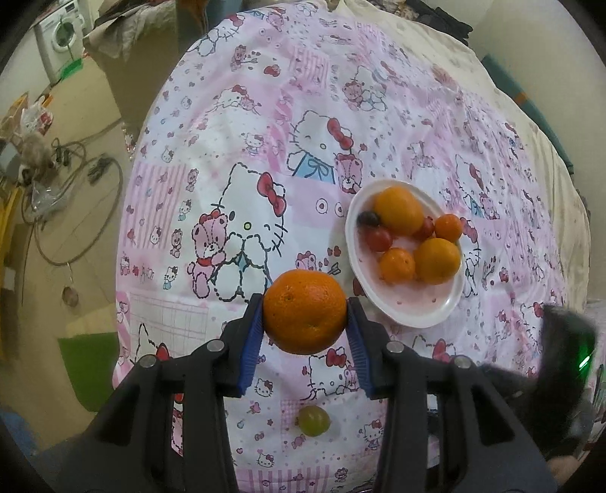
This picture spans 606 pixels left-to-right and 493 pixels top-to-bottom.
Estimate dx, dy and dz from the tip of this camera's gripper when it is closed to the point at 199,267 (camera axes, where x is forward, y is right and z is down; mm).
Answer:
(70, -97, -13)

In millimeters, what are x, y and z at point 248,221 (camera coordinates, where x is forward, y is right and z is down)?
(216, -53, -21)

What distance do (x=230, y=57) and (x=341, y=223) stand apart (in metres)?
0.312

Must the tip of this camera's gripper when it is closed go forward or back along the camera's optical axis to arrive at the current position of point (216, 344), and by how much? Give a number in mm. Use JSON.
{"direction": "back", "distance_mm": 55}

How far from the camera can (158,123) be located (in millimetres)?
225

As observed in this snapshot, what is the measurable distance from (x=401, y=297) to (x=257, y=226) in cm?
18.8

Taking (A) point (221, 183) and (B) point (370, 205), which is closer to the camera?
(A) point (221, 183)

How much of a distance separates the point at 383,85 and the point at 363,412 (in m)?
0.549

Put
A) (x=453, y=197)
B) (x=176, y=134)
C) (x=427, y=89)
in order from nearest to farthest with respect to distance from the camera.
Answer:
1. (x=176, y=134)
2. (x=453, y=197)
3. (x=427, y=89)

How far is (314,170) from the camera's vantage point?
27.4cm

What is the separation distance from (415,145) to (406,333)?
12.14 inches

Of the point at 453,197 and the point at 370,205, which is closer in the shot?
the point at 370,205

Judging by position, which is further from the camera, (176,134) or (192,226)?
(176,134)

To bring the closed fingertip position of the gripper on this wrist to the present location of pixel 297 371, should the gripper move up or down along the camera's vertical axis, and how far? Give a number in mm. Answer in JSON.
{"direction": "down", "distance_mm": 86}

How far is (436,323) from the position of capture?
0.235 meters

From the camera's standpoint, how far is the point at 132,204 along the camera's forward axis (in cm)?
21.7

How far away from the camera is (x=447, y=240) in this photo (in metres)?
0.252

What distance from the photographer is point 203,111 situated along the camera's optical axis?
258 millimetres

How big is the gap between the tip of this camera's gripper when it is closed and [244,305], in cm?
8.7

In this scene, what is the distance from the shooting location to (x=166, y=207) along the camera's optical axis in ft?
0.745

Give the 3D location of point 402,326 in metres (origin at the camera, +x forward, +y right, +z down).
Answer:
(0.249, 0.116, 0.099)

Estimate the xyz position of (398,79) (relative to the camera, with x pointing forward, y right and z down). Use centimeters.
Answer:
(42.4, 22.3, -39.0)

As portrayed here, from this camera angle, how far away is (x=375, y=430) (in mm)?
186

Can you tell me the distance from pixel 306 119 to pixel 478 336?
16.40 inches

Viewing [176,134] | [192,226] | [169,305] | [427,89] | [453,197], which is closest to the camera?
[169,305]

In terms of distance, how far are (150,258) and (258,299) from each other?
0.571ft

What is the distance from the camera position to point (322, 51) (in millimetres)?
375
